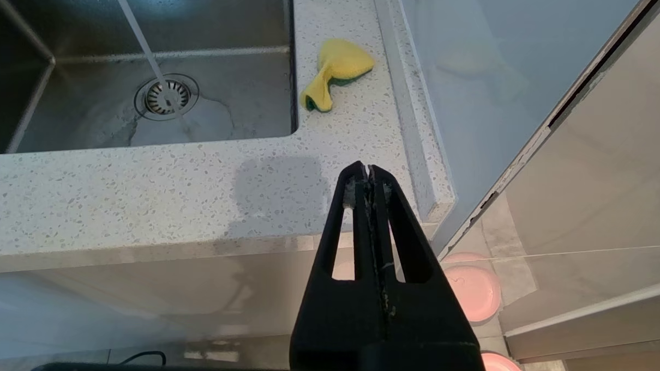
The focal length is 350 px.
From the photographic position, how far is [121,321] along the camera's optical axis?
0.464 metres

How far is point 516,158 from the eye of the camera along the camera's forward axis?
7.46 inches

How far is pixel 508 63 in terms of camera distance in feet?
0.624

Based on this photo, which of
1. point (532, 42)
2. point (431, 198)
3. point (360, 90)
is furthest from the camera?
point (360, 90)

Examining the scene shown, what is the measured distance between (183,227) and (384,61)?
0.274 metres

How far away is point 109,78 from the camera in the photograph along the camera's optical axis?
0.669 m

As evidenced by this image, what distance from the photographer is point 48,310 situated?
40.4 centimetres

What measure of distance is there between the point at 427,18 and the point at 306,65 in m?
0.141

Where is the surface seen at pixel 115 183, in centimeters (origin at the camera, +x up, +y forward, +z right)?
(0.2, 31.4, -19.0)

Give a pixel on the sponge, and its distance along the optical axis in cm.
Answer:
(334, 75), 36.6 cm

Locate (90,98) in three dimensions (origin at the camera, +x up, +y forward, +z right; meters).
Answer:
(0.159, 0.645, -0.436)

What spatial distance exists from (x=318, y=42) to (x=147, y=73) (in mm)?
430

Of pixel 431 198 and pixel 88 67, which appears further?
pixel 88 67

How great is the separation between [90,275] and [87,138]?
366mm

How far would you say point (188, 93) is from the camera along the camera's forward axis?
25.73 inches

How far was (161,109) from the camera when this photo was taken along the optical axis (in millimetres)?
635

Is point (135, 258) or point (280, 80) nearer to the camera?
point (135, 258)

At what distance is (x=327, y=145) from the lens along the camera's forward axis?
0.339 m
